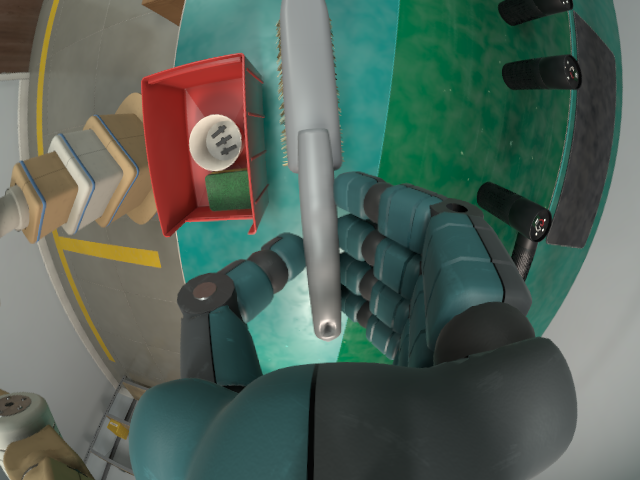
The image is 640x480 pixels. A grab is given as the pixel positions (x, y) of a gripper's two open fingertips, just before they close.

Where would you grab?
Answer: [[548, 49], [559, 95]]

